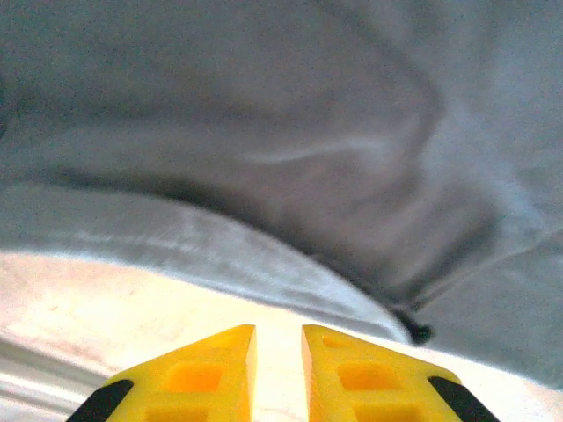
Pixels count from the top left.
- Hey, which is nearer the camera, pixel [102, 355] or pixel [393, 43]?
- That's pixel [393, 43].
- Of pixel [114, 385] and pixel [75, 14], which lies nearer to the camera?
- Going with pixel [114, 385].
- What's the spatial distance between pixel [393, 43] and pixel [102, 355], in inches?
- Estimated: 8.2 inches.
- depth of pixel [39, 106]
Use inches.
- The camera is 4.7 inches from pixel [39, 106].
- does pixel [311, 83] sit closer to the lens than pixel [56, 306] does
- Yes.
